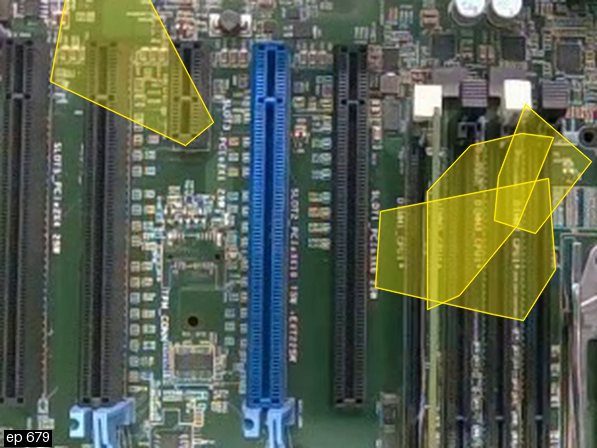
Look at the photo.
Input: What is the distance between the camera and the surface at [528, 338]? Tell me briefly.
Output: Maybe 19.3 cm.
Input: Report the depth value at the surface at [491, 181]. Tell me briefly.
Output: Roughly 19.5 cm from the viewpoint.
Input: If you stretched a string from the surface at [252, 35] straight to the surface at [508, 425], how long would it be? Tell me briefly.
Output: Looks like 12.1 cm.
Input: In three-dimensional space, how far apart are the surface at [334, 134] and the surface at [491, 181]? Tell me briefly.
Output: Close to 4.3 cm.
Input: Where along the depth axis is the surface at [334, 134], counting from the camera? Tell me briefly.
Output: About 19.9 cm.
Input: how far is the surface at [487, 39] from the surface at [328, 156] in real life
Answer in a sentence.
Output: It comes to 5.2 cm.
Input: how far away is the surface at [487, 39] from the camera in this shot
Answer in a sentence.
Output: It's 19.8 cm away.
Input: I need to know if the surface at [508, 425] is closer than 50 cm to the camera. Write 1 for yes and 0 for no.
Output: 1
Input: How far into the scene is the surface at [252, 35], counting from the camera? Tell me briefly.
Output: 20.3 cm.
